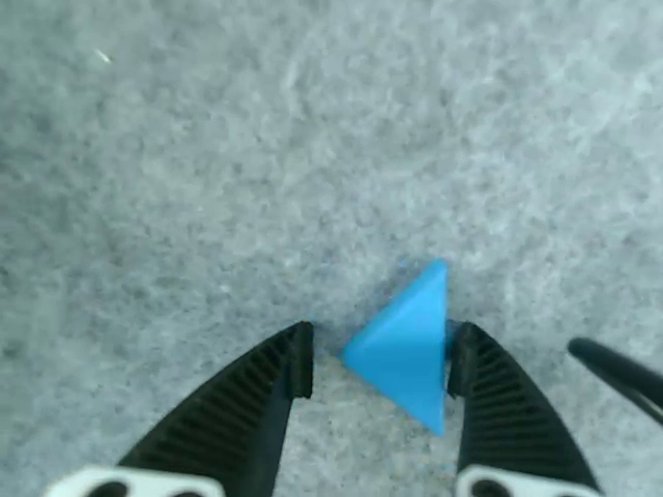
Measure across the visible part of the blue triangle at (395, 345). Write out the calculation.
Physical size ≈ 2.3 cm
Edge pixels: (347, 345), (444, 347)
Size in pixels = √((444 − 347)² + (347 − 345)²) = 97 px
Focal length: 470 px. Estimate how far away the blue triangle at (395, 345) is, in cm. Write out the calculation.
Depth = focal length × physical size ÷ size in pixels = 470 × 2.3 ÷ 97 = 11.1 cm
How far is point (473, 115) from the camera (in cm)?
9.7
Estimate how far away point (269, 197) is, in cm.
10.6
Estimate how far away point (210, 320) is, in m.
0.119
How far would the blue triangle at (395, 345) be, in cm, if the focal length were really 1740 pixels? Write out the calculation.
Depth = focal length × physical size ÷ size in pixels = 1740 × 2.3 ÷ 97 = 41.3 cm
